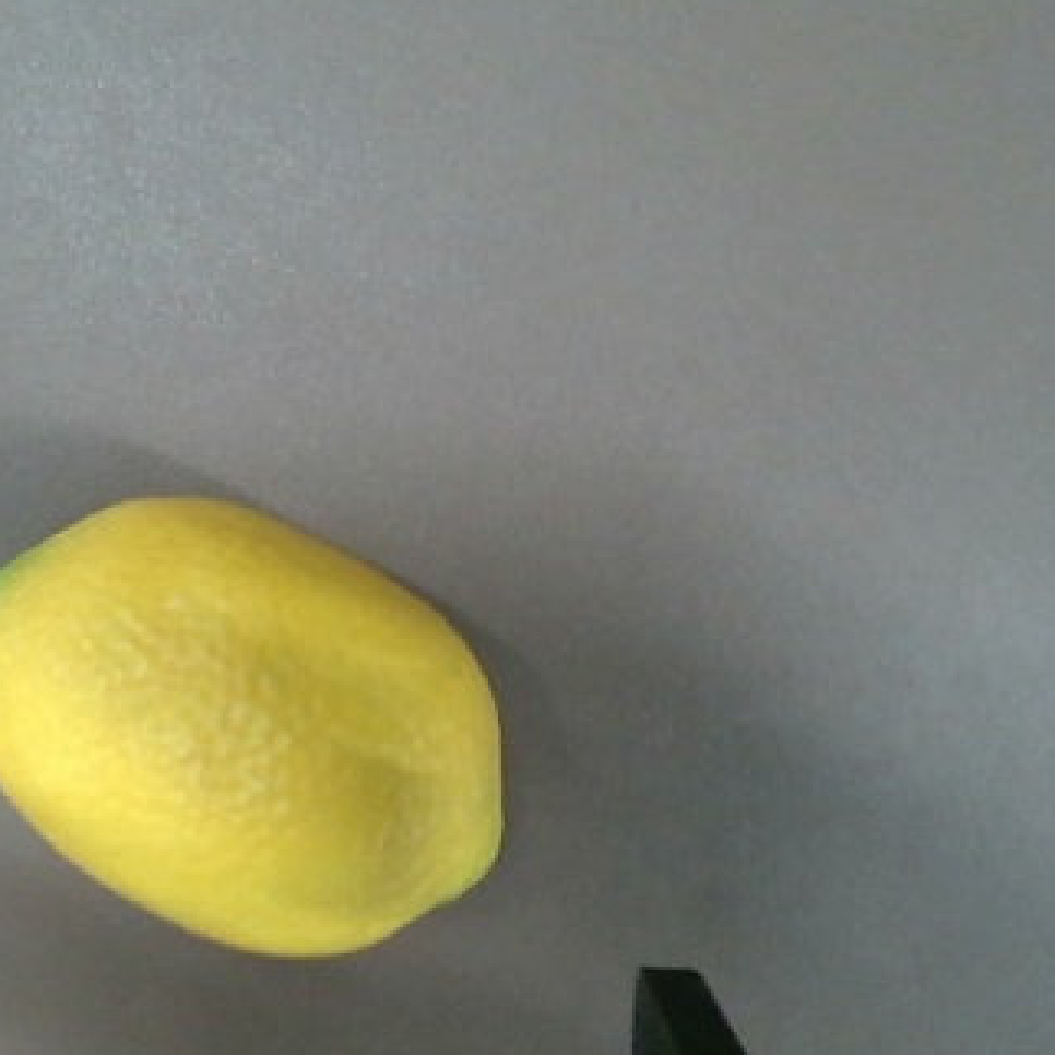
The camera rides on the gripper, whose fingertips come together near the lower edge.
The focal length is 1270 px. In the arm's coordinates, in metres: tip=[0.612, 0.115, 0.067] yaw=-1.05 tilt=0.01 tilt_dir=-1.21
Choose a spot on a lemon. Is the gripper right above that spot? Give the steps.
Lemon: pixel (230, 725)
Going straight down, the gripper lands at: (270, 952)
Offset right in the image ≈ -0.004 m
Offset up in the image ≈ 0.037 m
Image right, in the arm's axes = (cos(yaw), sin(yaw)) = (cos(-1.05), sin(-1.05)) = (0.498, -0.867)
Image up, in the arm's axes = (-sin(yaw), cos(yaw)) = (0.867, 0.498)
Move = offset right × image right + offset up × image up = -0.004 × (0.498, -0.867) + 0.037 × (0.867, 0.498) = (0.030, 0.022) m
Target = tip + move = (0.612, 0.115) + (0.030, 0.022) = (0.642, 0.137) m
Distance to move = √(0.030² + 0.022²) = 0.037 m
Lined up (within 0.02 m)? 0.037 ≥ 0.02, so no
